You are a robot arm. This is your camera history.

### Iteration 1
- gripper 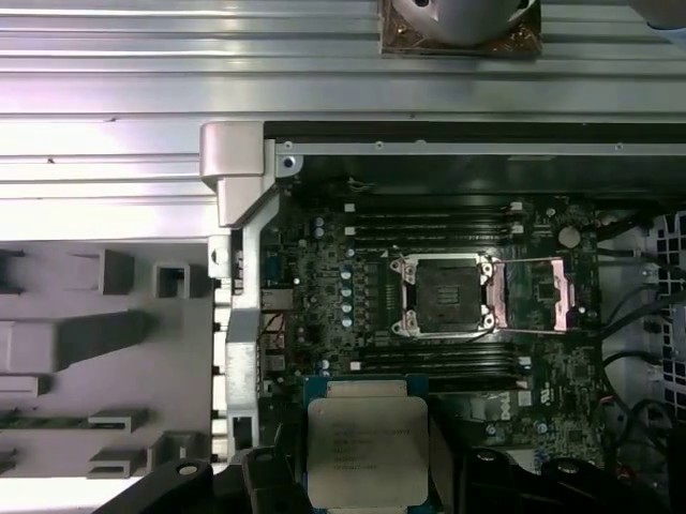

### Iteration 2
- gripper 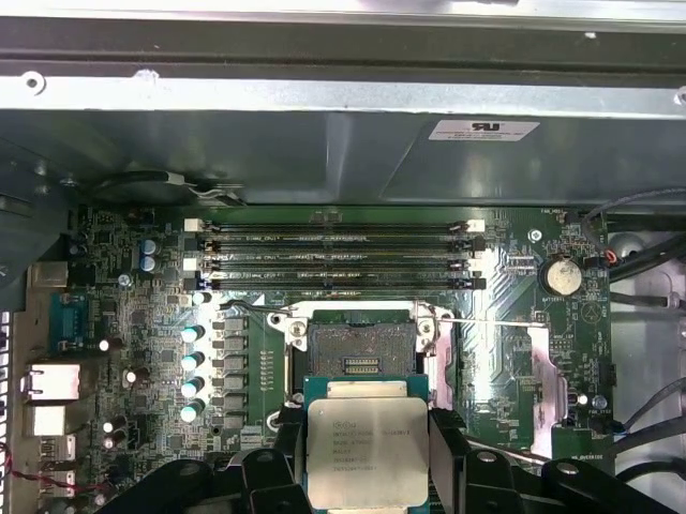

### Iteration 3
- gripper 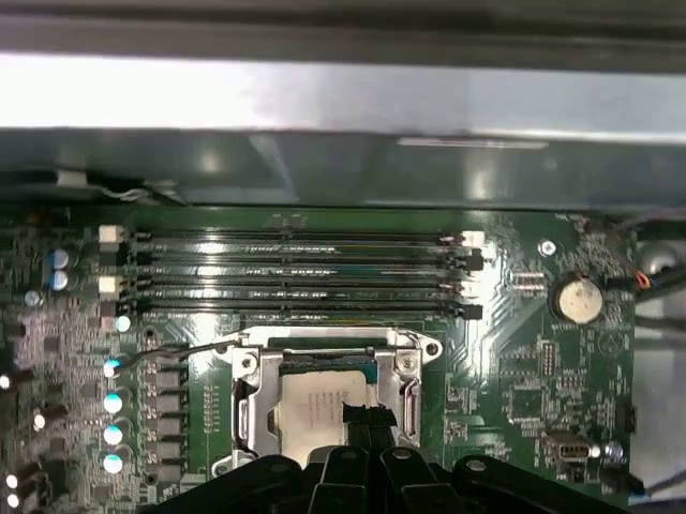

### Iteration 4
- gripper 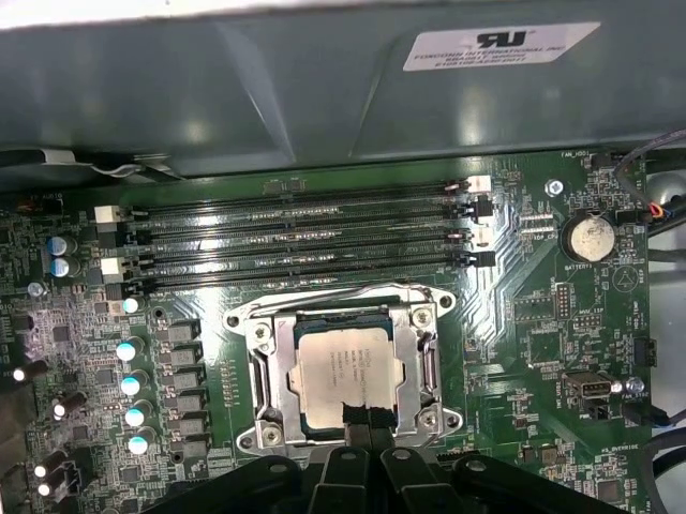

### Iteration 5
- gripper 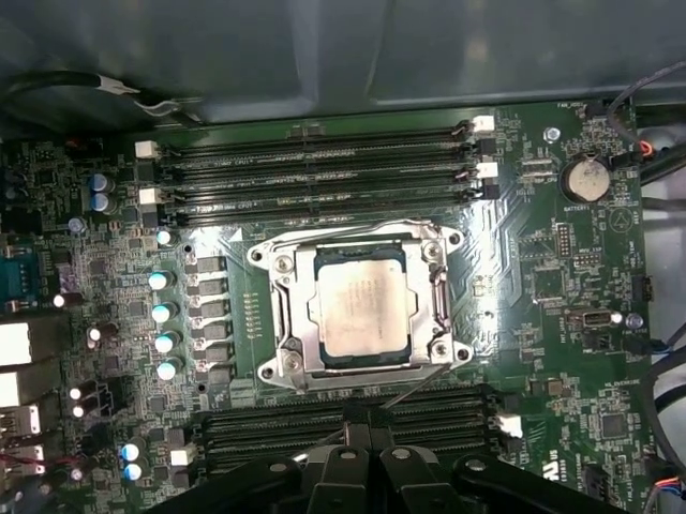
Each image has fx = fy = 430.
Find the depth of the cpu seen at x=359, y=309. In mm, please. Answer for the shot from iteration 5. 198 millimetres.
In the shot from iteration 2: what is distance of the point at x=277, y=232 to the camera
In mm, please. 235 millimetres.
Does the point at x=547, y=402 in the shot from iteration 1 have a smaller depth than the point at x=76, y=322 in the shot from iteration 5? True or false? False.
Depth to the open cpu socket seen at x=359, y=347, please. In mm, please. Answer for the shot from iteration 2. 231 millimetres.
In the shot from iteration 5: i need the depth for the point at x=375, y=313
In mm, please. 198 millimetres.
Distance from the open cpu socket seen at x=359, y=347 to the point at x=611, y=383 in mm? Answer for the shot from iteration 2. 143 millimetres.
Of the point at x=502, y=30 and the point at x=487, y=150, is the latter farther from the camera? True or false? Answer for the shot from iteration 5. True.
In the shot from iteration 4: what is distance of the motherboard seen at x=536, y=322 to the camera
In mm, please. 195 millimetres.
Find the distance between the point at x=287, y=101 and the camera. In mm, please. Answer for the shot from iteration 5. 187 millimetres.
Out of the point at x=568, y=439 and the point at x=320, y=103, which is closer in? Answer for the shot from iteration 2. The point at x=320, y=103.
